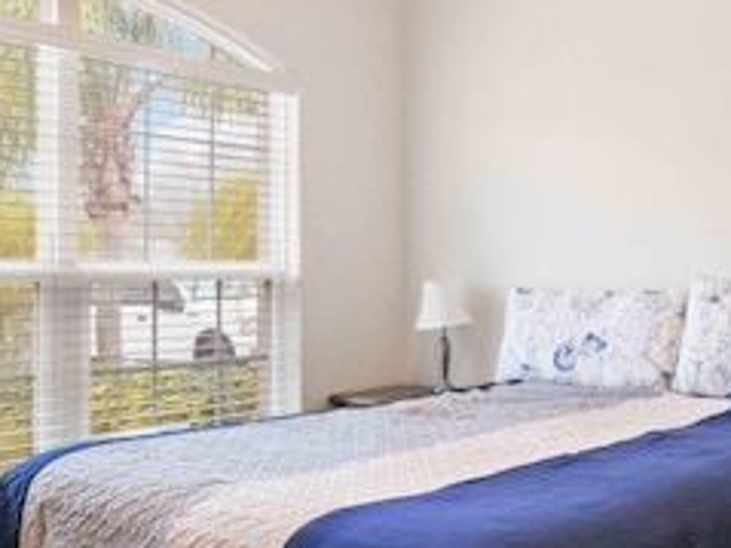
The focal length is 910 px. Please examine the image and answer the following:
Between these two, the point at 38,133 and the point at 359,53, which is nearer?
the point at 38,133

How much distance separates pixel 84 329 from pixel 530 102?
79.2 inches

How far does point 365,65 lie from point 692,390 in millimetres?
2204

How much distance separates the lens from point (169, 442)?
8.26 feet

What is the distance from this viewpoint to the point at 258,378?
3997mm

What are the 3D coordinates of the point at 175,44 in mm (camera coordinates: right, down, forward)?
(-694, -881, 3746)

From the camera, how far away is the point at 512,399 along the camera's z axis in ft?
10.1

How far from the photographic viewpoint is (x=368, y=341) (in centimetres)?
435

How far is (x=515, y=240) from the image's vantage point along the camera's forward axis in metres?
4.04

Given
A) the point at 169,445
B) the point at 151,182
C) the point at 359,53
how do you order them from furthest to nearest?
the point at 359,53 → the point at 151,182 → the point at 169,445

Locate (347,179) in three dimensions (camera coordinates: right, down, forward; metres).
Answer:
(-0.05, -0.43, 4.26)

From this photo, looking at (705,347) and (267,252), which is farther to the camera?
(267,252)

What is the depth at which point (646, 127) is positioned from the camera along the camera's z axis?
11.6 ft

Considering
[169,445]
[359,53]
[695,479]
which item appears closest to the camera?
[695,479]

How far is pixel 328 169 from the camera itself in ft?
13.7

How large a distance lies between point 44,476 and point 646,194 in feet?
7.77

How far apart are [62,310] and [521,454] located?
6.17ft

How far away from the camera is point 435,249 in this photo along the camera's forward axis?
14.3 ft

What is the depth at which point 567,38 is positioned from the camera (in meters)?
3.81

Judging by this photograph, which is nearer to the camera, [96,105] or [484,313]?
[96,105]

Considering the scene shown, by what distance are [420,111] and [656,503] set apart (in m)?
3.00

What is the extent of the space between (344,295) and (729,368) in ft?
6.12

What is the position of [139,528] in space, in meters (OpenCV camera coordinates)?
(-0.44, 0.52, 1.95)
